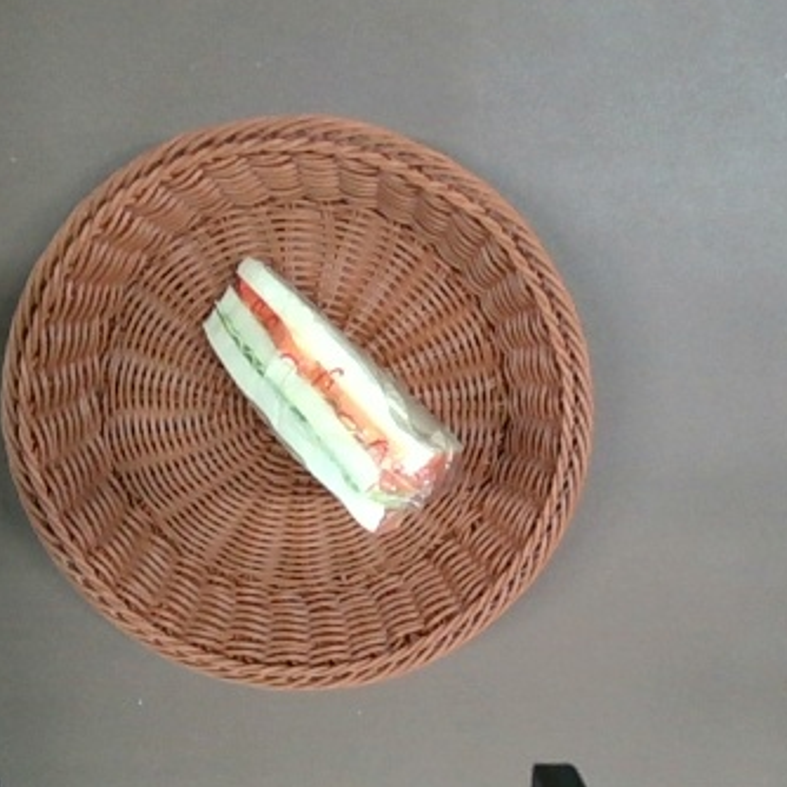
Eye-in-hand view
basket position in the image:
[128, 477]
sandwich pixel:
[333, 392]
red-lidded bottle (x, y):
No red-lidded bottle in this image
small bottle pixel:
No small bottle visible
